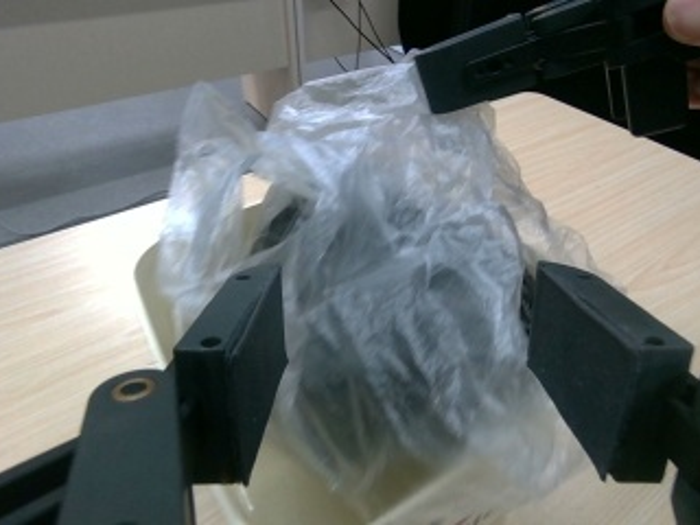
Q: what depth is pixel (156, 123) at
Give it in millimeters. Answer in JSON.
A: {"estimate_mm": 2120}
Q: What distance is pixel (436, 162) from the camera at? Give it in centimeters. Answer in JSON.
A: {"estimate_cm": 16.7}
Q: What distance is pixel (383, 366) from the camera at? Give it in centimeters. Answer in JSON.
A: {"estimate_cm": 13.0}
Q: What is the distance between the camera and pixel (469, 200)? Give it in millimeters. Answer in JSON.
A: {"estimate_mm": 157}
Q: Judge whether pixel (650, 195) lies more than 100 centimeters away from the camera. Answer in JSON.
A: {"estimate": false}
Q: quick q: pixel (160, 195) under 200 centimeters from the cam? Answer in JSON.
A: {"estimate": true}
